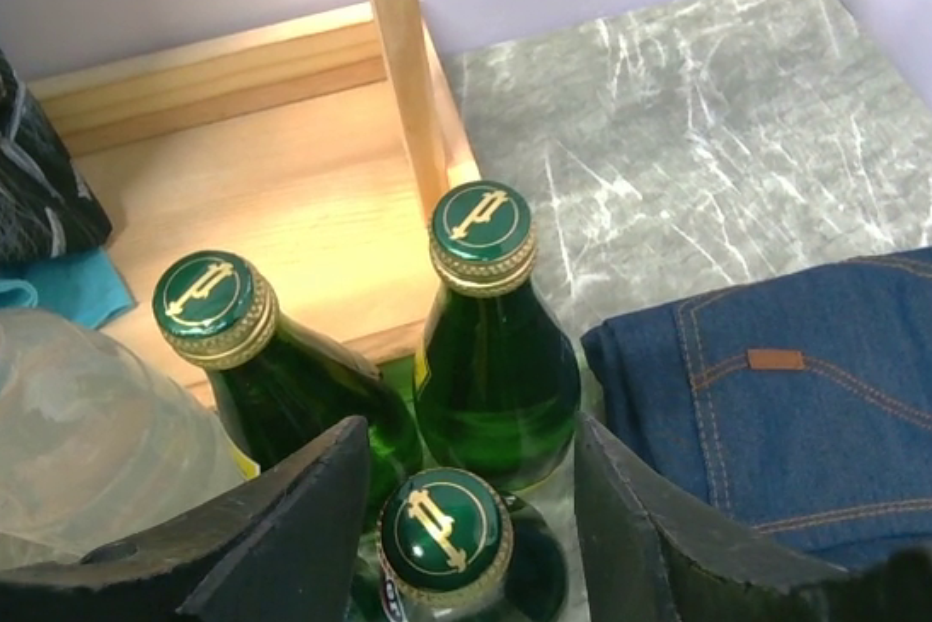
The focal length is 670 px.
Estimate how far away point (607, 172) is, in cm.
40.5
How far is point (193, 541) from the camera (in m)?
0.08
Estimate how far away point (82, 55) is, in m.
0.39
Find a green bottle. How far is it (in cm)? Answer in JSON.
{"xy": [496, 363], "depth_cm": 20.9}
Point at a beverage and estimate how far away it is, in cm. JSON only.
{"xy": [283, 382], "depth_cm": 19.2}
